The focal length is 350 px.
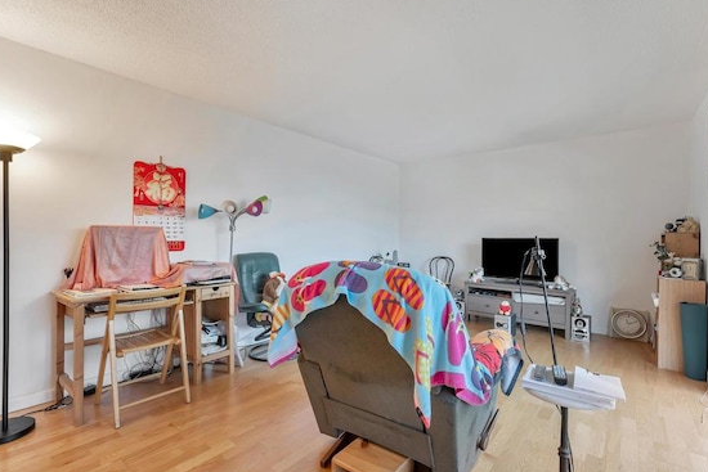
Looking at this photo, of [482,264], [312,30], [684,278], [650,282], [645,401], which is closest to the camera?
[312,30]

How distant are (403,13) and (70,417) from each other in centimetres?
329

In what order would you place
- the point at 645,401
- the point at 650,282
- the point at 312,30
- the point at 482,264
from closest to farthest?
the point at 312,30, the point at 645,401, the point at 650,282, the point at 482,264

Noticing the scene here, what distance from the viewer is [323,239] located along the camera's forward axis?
4635 millimetres

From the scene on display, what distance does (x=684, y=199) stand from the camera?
3.81m

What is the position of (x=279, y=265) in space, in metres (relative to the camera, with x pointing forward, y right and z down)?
(4.04, -0.87, 0.35)

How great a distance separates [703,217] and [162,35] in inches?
180

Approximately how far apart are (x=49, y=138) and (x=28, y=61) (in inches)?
20.4

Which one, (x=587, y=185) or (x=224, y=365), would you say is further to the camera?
(x=587, y=185)

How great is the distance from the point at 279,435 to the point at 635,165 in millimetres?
4668

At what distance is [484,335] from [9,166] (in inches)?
129

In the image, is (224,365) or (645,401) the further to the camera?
(224,365)

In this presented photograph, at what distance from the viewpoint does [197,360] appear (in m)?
2.81

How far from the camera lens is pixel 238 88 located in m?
2.98

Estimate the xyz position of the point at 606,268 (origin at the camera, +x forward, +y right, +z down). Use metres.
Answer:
(4.21, 3.06, 0.39)

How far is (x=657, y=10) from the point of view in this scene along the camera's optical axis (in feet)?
6.17

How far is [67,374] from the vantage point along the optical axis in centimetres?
252

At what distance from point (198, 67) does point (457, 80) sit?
6.57ft

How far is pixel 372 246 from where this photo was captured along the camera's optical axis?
5510 millimetres

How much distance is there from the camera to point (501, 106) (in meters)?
3.29

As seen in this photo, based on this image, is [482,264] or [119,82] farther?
[482,264]

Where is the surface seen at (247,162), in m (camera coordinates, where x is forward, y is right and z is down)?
(3.72, -1.15, -0.79)

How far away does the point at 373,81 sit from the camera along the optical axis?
9.19 ft
